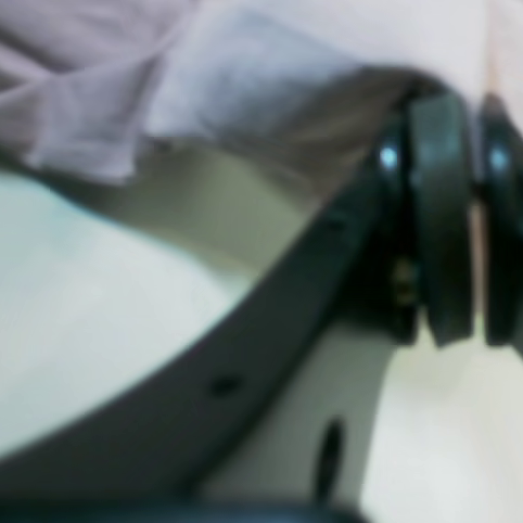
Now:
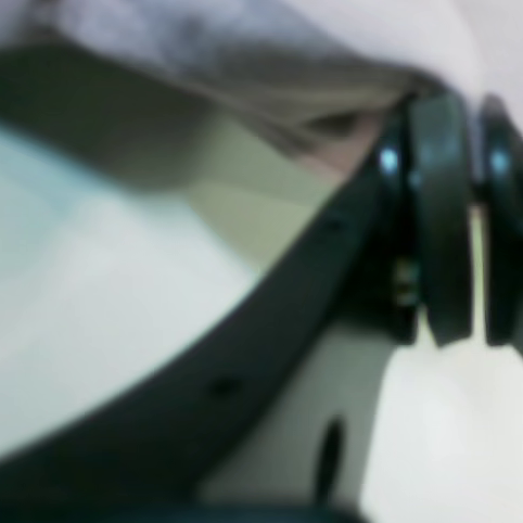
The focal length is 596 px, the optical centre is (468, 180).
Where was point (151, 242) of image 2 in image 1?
hidden
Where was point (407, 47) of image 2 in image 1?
moved
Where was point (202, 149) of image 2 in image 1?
hidden
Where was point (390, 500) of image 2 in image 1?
out of view
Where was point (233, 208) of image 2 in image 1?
hidden
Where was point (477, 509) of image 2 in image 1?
out of view
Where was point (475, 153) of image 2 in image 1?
on the gripper
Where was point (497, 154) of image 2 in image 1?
on the gripper
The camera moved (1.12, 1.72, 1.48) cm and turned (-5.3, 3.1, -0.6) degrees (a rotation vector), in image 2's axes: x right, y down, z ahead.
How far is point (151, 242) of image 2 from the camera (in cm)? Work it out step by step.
Match in image 1: hidden, so can't triangulate
Depth by eye ~ 17.1 cm
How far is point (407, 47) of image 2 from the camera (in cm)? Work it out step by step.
Match in image 1: it moved, so can't triangulate
Depth by eye ~ 11.5 cm
